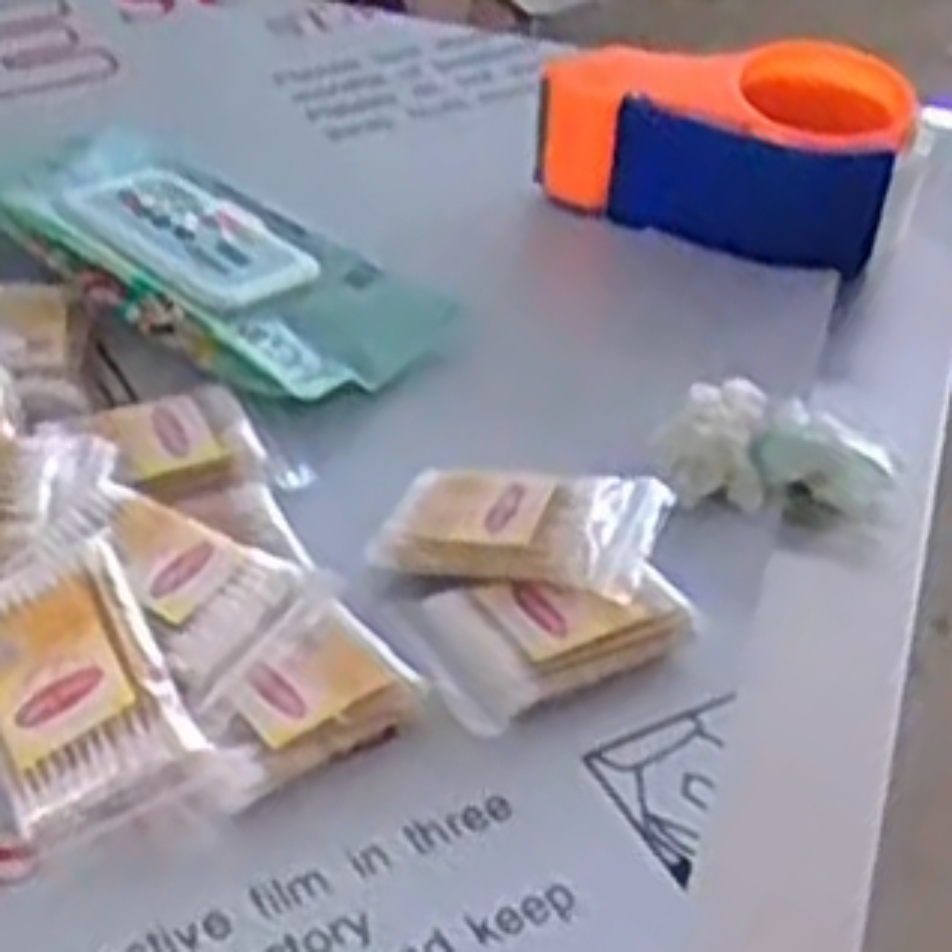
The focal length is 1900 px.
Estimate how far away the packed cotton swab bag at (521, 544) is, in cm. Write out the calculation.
Edges: (391, 511), (656, 542)
True span ≈ 8.9 cm
Span in pixels = √((656 − 391)² + (542 − 511)²) = 267 px
Distance from the camera = focal length × true span / span in pixels = 1900 × 8.9 / 267 = 63.3 cm
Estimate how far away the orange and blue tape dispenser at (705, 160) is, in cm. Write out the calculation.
Edges: (542, 75), (911, 146)
True span ≈ 16.4 cm
Span in pixels = √((911 − 542)² + (146 − 75)²) = 376 px
Distance from the camera = focal length × true span / span in pixels = 1900 × 16.4 / 376 = 82.9 cm
